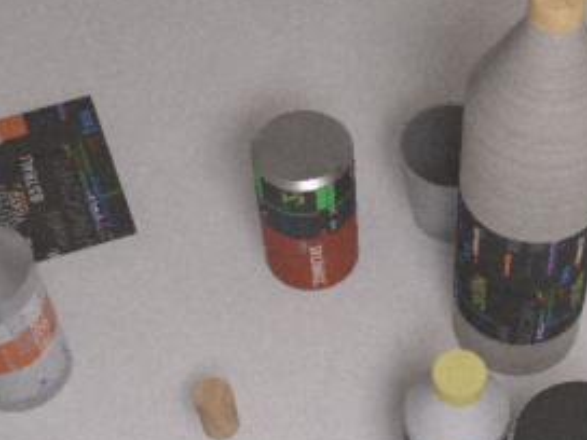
Question: Find the depth of the can at x=307, y=199. I need it in metres. Round it. Format: JSON
Answer: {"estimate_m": 0.86}

Question: what depth is the spot at pixel x=18, y=223 at
I need it in metres. Round it. Format: JSON
Answer: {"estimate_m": 0.98}

Question: delta depth the spot at pixel x=83, y=208 vs the spot at pixel x=523, y=111? I need it in metres. Round it. Format: JSON
Answer: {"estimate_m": 0.29}

Question: Distance between the can at x=307, y=199 and the spot at pixel x=46, y=171 please
I need it in metres. Round it. Format: JSON
Answer: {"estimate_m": 0.24}

Question: How far from the camera would you say the spot at pixel x=52, y=141 is? I need it in metres. Round it. Format: JSON
Answer: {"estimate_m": 1.03}

Question: I'd like the distance from the camera to the spot at pixel x=231, y=188. I need it in metres. Round it. Format: JSON
Answer: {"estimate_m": 1.00}

Question: How far does the spot at pixel x=46, y=171 lie from the point of view of this shot? I need it in metres. Round it. Format: JSON
Answer: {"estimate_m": 1.01}

